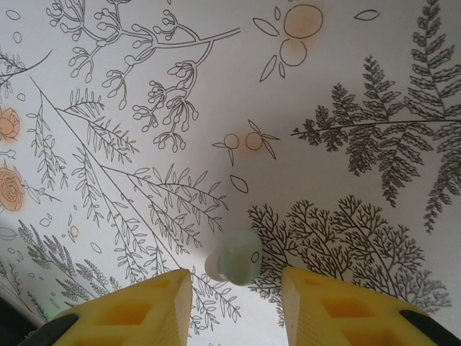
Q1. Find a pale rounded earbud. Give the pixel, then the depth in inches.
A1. [234, 258], 4 inches

